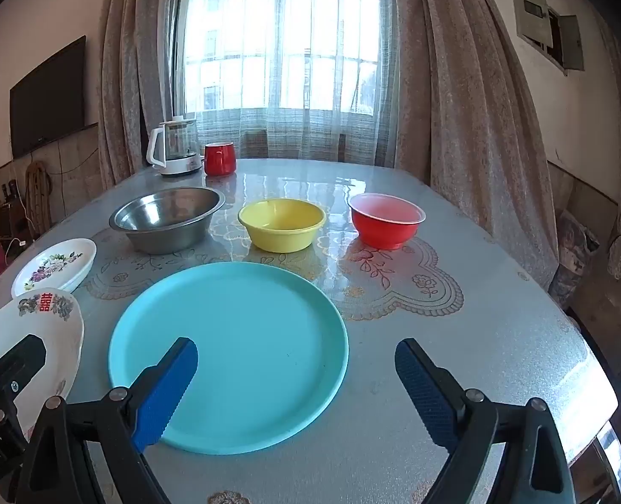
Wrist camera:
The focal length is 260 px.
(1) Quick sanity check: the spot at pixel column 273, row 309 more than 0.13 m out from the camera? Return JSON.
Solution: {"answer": true}
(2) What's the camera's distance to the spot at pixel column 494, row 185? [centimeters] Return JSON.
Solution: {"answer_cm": 83.2}
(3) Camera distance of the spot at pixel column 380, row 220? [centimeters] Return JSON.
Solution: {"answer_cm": 32.0}
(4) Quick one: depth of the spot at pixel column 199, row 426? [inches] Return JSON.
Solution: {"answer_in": 5.2}
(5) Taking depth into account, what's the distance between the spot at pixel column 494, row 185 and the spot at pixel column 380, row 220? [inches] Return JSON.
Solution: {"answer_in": 33.9}
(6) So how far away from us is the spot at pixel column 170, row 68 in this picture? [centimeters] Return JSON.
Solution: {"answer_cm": 86.0}
